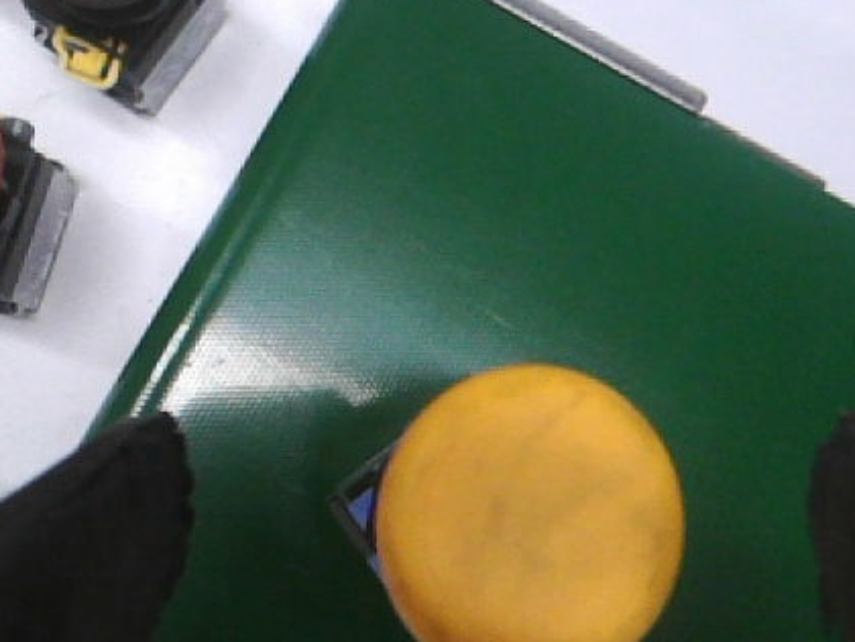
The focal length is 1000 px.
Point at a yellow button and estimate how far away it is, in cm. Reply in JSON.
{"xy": [530, 498], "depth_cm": 13.3}
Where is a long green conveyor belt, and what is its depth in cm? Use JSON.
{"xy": [461, 198], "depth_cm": 20.2}
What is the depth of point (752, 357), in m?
0.209
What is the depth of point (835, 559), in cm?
10.9
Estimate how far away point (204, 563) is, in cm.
18.0
